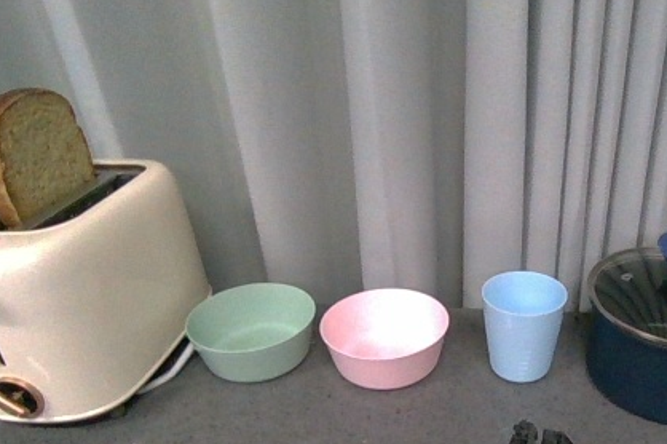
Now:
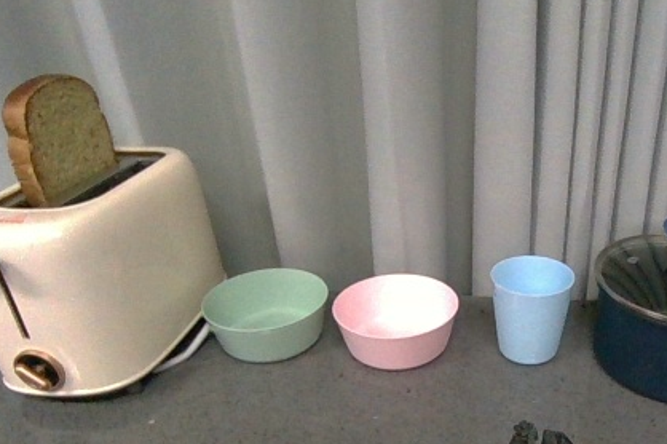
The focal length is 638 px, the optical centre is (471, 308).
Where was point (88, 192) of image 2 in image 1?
[65, 210]
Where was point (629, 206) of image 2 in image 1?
[623, 216]
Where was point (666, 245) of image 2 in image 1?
[660, 260]
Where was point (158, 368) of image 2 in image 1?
[141, 390]
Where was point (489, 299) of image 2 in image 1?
[480, 313]
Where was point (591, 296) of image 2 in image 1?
[584, 308]
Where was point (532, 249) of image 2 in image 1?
[524, 262]
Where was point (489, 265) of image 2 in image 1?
[480, 279]
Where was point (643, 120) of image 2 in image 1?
[638, 131]
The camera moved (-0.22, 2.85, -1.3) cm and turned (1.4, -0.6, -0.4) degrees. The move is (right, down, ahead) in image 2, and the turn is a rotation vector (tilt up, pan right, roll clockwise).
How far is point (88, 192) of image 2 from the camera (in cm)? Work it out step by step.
Same point in image 1: (65, 210)
Lens distortion: small
Corrected for the turn = (65, 210) rotated by (-1.4, 0.6, 0.4) degrees = (76, 224)
Parallax in y = 224 - 192 = 32 px
Pixels from centre = 224 - 308 = -84 px
Depth = (focal length * move down - pixels from centre * move ahead) / parallax = (638 * 2.85 - (-84) * (-1.3)) / 32 = (1818.3 - 109.2) / 32 = 1709.1 / 32 = 53.4 cm
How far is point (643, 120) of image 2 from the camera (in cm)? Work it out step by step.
Same point in image 1: (638, 131)
Lens distortion: small
Corrected for the turn = (638, 131) rotated by (-1.4, 0.6, 0.4) degrees = (645, 148)
Parallax in y = 148 - 120 = 28 px
Pixels from centre = 148 - 308 = -160 px
Depth = (focal length * move down - pixels from centre * move ahead) / parallax = (638 * 2.85 - (-160) * (-1.3)) / 28 = (1818.3 - 208) / 28 = 1610.3 / 28 = 57.5 cm
